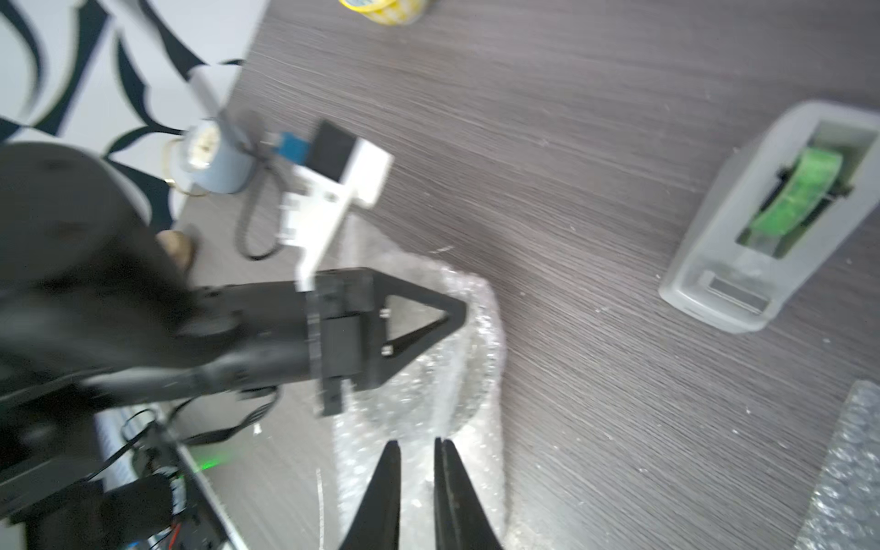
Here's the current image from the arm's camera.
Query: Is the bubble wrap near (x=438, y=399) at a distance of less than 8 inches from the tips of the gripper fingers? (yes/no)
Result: yes
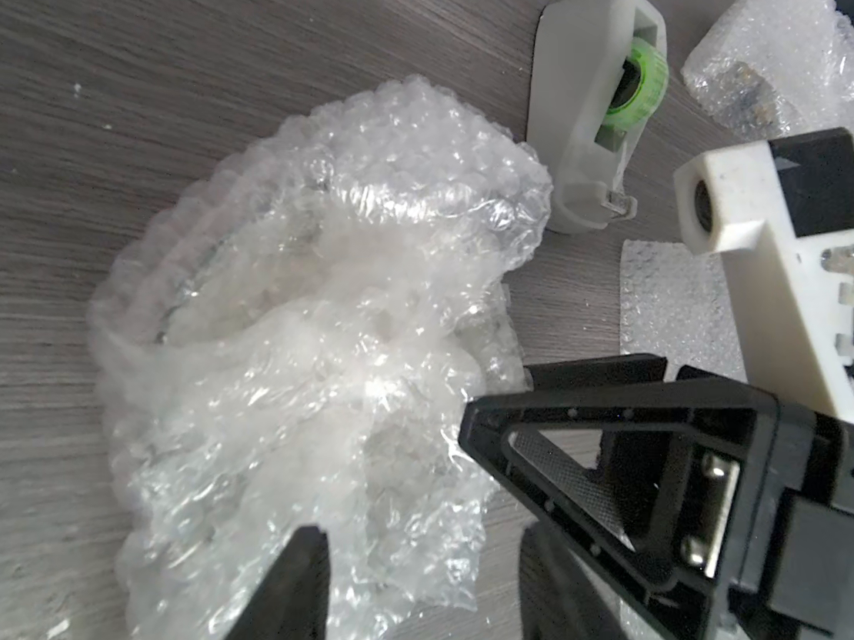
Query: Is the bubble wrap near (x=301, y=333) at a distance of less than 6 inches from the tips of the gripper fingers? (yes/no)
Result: yes
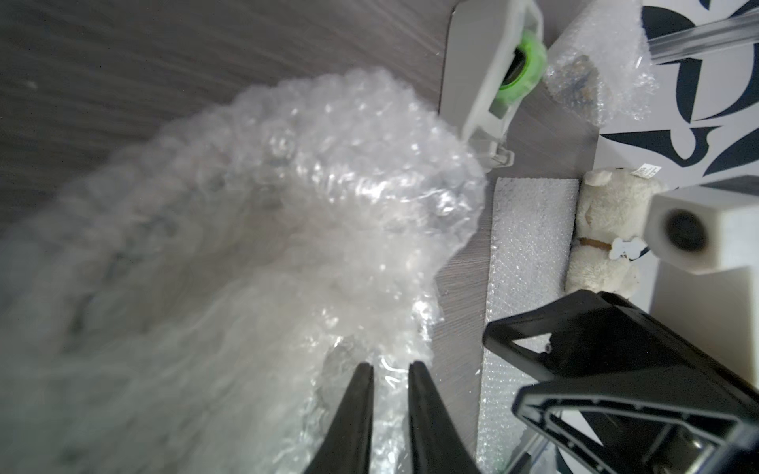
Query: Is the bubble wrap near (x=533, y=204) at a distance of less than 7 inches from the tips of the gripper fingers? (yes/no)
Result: no
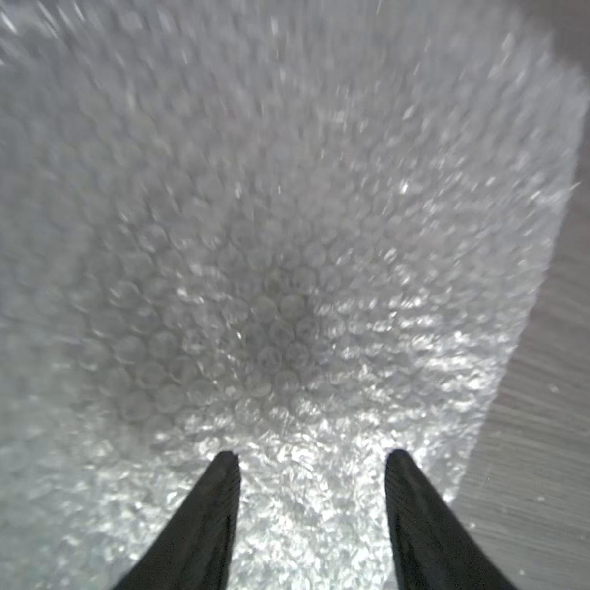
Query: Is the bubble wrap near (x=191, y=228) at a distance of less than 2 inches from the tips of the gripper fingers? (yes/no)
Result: no
